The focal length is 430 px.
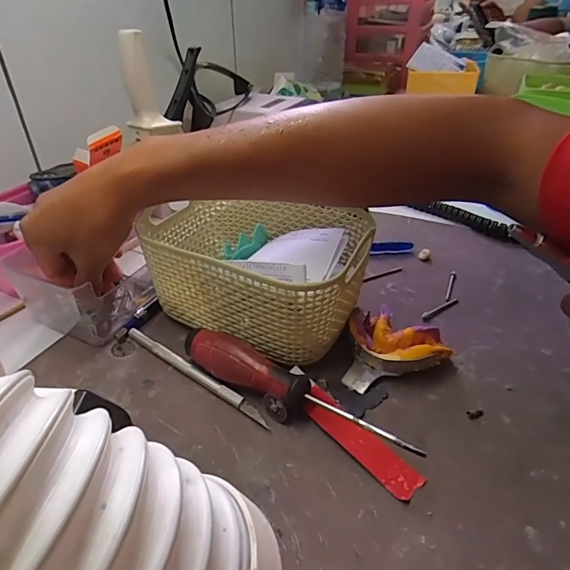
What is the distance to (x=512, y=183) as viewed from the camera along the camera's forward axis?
0.867 ft

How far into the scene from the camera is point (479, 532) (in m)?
0.228

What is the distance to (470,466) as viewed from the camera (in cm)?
25.7

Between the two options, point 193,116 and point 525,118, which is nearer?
point 525,118

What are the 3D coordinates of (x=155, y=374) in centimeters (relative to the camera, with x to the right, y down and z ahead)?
(-9.5, 6.4, 30.8)

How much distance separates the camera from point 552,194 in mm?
250

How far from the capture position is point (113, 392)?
0.972 feet

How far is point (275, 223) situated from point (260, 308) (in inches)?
4.76

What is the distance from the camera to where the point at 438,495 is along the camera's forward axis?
243 millimetres

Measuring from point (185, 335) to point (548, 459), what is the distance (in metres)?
0.249

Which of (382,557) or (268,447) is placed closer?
(382,557)

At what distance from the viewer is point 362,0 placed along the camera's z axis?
0.947 metres

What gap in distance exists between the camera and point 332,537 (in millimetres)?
224

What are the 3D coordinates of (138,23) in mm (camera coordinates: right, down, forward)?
(-191, -341, 535)

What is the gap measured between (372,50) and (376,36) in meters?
0.029

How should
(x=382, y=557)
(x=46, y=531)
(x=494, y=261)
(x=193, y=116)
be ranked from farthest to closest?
(x=193, y=116), (x=494, y=261), (x=382, y=557), (x=46, y=531)

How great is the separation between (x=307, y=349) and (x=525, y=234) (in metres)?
0.151

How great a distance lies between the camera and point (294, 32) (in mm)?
820

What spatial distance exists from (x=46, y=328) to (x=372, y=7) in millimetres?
981

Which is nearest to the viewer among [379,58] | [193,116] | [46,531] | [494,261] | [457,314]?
[46,531]

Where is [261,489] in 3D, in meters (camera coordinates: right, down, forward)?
(-0.014, 0.113, 0.242)

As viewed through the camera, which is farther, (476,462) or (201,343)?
(201,343)
